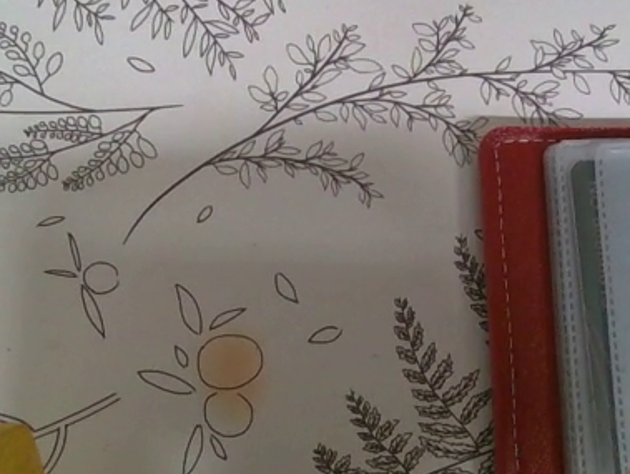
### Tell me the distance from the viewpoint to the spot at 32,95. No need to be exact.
5 in or so.

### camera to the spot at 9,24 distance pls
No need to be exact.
The depth is 5 in.

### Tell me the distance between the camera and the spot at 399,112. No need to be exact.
Looks like 5 in.

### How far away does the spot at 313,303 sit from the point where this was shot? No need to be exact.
It's about 5 in away.

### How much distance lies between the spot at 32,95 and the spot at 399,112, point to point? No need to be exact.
About 3 in apart.

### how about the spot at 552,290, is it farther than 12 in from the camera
no

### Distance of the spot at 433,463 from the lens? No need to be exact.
Roughly 5 in.

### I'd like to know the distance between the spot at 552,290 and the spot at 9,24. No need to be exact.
They're about 5 in apart.

